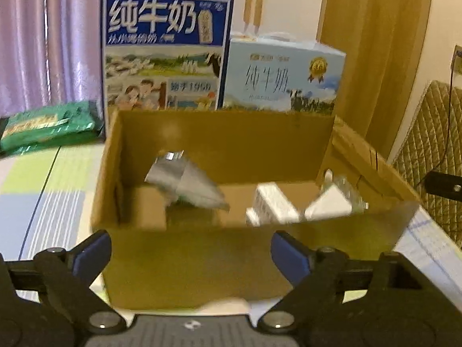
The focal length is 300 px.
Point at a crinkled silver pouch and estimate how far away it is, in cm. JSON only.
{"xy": [184, 182], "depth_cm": 28.3}
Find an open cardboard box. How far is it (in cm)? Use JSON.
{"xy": [194, 262], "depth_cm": 23.4}
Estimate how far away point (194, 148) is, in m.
0.421
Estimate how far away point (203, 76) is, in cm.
52.5
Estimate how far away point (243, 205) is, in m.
0.432
